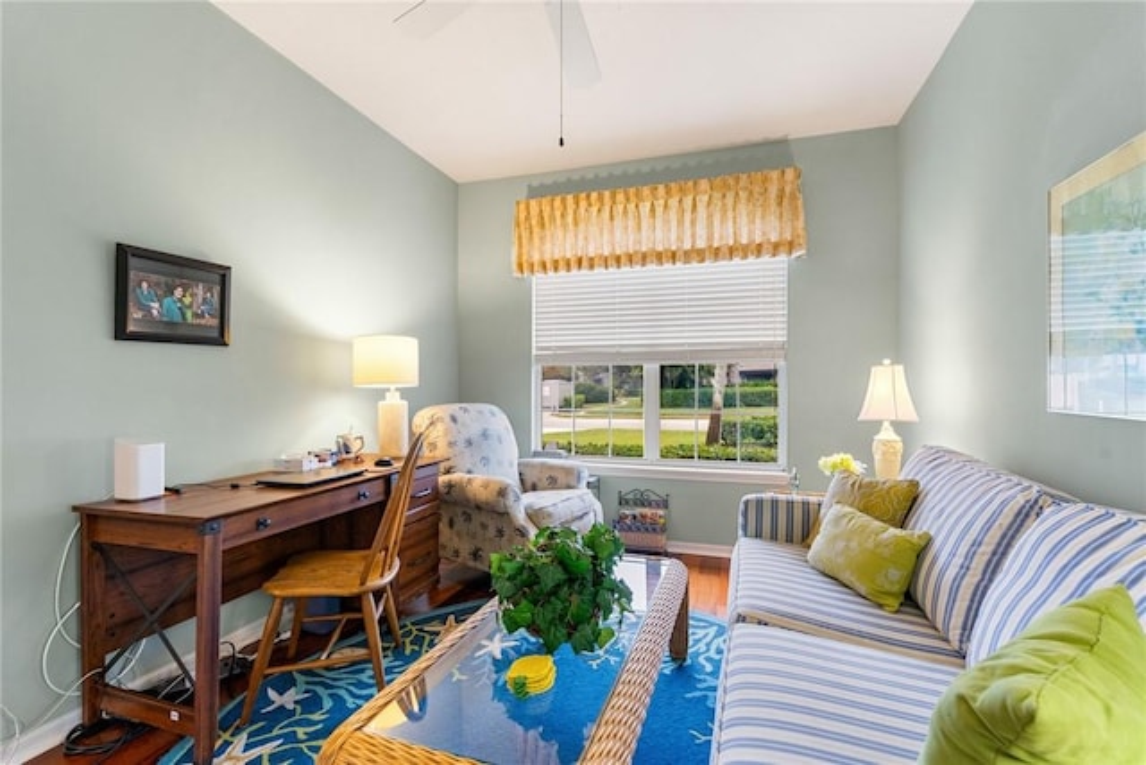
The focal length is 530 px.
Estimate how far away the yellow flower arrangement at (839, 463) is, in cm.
256.4
